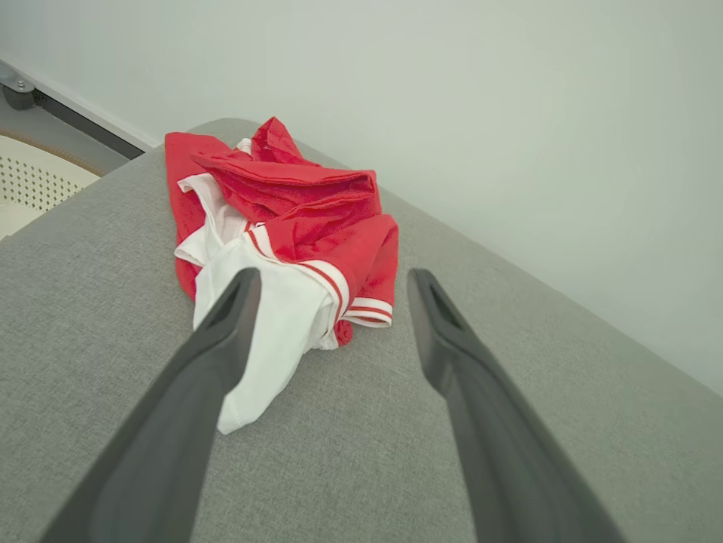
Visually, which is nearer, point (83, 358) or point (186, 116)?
point (83, 358)

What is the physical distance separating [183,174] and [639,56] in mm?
559

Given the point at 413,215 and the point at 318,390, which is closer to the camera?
the point at 318,390

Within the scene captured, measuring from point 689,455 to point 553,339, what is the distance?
0.194 m

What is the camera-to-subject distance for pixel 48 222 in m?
0.268

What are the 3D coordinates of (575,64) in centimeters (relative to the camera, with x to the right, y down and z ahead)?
(27.7, -26.8, 48.6)

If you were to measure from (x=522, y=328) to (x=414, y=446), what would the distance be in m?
0.215

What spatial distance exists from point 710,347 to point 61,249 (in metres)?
0.985

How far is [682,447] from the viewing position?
0.436 m

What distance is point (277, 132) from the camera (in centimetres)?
36.2

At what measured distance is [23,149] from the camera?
1.745 feet

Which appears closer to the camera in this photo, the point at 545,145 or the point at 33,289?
the point at 33,289

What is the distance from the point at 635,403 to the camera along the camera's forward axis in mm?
444

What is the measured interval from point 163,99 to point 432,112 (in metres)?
0.514

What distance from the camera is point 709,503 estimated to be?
0.397 metres

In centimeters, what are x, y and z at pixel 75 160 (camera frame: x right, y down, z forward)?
(-46.8, -18.3, 54.4)

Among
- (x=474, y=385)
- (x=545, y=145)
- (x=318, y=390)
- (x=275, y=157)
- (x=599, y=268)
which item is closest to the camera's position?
(x=474, y=385)

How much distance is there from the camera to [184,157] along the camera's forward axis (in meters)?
0.343

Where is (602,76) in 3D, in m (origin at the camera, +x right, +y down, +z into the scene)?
(0.312, -0.252, 0.487)

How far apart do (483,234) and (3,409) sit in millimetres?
662

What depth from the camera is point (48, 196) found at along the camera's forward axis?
584 mm

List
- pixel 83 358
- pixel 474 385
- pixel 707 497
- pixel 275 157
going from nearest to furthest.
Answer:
1. pixel 474 385
2. pixel 83 358
3. pixel 275 157
4. pixel 707 497

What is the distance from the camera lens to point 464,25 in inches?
18.89
